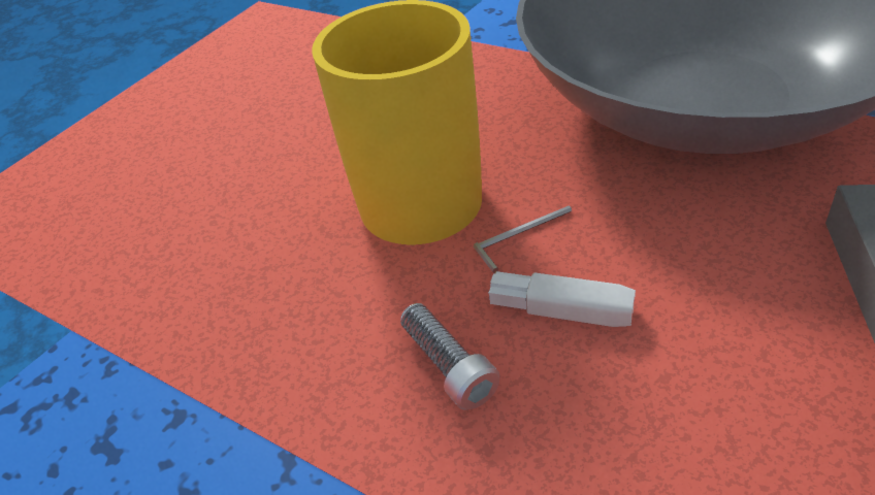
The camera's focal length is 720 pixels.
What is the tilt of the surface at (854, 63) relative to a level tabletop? about 42 deg
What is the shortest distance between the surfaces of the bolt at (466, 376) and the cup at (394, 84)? about 4.5 centimetres
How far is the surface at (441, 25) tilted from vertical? about 0 deg
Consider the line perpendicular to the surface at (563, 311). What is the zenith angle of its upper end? about 90 deg
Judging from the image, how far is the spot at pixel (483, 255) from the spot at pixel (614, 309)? about 6.4 centimetres
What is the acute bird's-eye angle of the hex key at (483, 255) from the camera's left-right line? about 25 deg
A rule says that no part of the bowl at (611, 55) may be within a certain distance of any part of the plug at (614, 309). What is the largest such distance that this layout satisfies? about 6.8 centimetres
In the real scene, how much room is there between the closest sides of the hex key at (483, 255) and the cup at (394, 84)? about 1.3 centimetres
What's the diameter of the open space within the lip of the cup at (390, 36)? about 5.5 centimetres
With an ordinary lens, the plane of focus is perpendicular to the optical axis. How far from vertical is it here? about 43 deg
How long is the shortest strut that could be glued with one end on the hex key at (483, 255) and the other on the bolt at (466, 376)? about 3.7 centimetres
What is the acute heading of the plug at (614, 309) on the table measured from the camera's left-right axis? about 18 deg
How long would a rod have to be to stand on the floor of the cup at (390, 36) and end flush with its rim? about 8.1 centimetres
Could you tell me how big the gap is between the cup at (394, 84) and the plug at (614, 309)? about 3.8 centimetres
